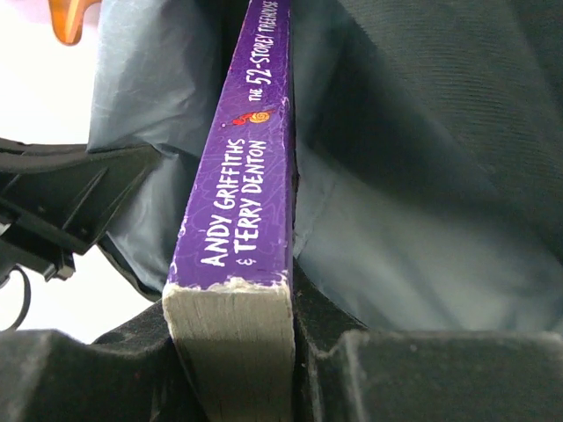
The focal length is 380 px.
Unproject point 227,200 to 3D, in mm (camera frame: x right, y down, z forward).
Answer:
(-12, -2, 82)

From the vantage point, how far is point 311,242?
1.063 feet

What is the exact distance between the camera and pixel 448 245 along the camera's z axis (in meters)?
0.240

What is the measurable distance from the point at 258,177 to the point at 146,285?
22.4cm

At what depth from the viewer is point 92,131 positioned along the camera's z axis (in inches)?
9.17

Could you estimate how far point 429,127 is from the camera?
23.4 cm

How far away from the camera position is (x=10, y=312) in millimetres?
669

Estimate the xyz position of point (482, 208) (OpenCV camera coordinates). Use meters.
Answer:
(0.113, -0.001, 0.219)

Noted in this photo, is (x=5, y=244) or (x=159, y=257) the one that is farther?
(x=159, y=257)

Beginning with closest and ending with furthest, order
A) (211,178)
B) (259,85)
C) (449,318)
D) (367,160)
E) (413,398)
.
(413,398) < (211,178) < (259,85) < (449,318) < (367,160)

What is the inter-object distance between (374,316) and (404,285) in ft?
0.137

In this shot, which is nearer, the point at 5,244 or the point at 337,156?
the point at 5,244

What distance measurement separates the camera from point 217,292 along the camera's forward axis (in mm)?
65

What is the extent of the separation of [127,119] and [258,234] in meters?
0.194

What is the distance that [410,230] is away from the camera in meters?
0.262

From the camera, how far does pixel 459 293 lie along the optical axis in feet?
0.781

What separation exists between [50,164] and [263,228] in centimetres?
19.9

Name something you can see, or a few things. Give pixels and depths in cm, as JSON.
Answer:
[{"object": "purple book", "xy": [244, 202], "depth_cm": 8.2}]
